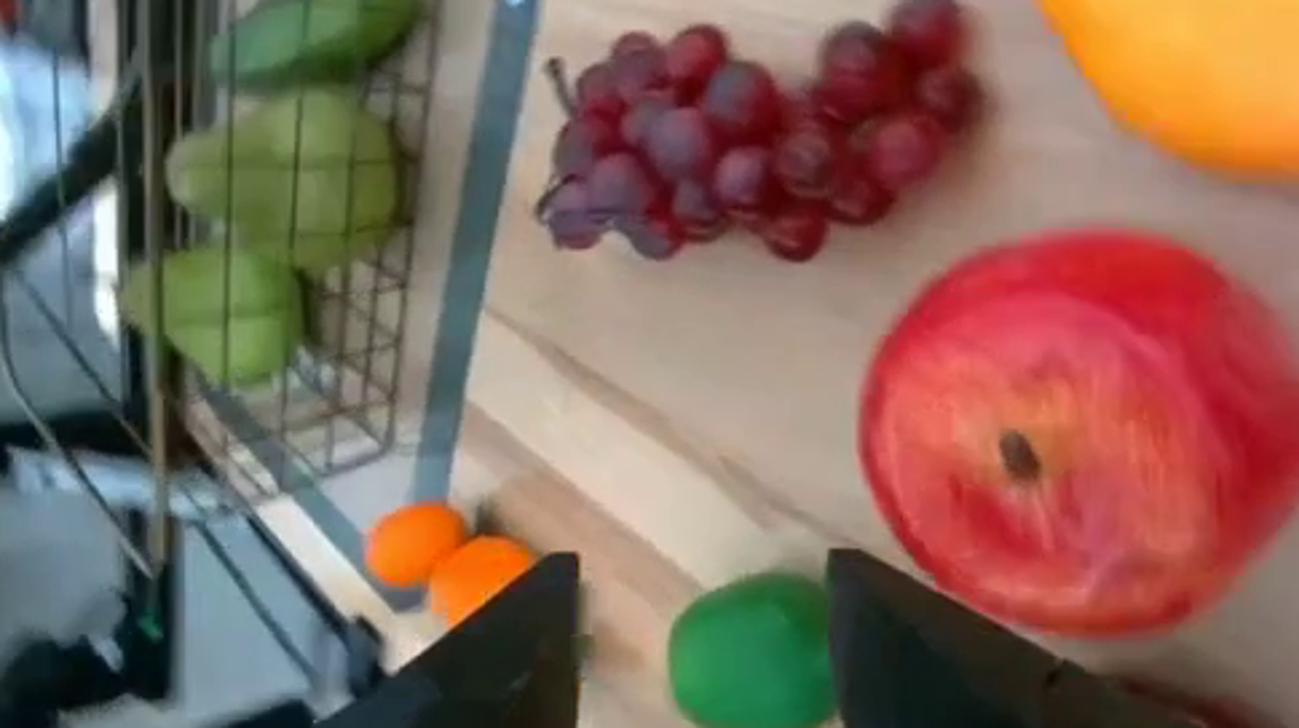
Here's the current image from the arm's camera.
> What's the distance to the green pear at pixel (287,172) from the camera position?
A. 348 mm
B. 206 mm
A
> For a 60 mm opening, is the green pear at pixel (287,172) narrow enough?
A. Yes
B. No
B
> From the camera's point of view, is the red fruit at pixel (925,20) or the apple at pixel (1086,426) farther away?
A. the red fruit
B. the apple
A
